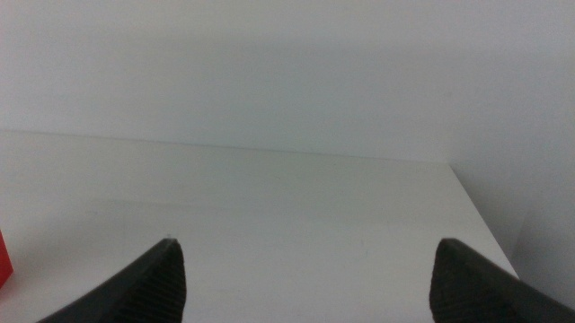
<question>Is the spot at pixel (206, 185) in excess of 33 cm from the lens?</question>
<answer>yes</answer>
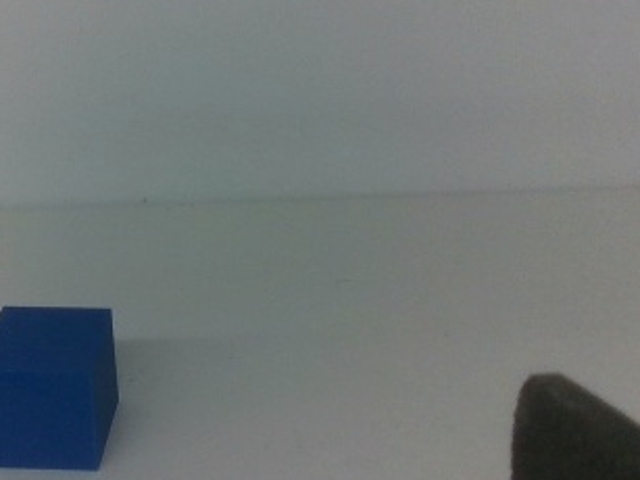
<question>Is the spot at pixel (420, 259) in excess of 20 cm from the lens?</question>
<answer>yes</answer>
